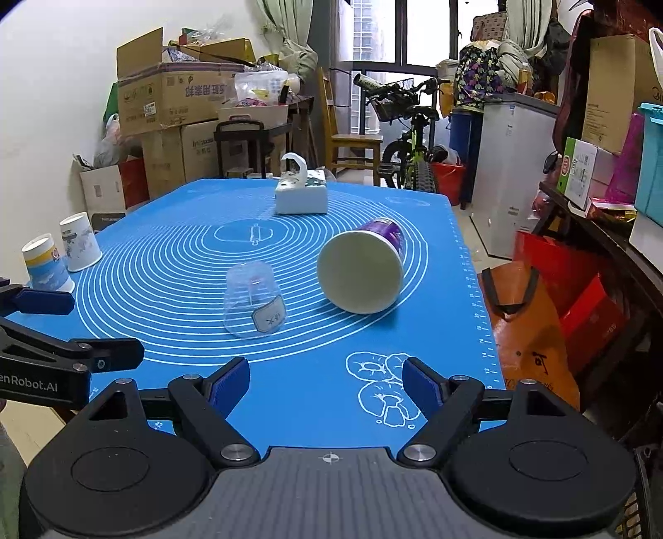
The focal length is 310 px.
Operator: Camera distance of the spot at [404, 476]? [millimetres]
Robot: About 50 millimetres.
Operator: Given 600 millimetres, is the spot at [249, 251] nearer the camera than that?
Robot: yes
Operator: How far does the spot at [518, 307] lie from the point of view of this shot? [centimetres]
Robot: Roughly 59.5 centimetres from the viewpoint.
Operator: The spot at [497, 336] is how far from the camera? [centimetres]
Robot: I'd estimate 57.9 centimetres.
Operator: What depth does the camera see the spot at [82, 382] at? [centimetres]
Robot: About 9.3 centimetres from the camera.
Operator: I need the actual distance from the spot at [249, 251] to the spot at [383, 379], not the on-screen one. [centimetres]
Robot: ~26.4 centimetres
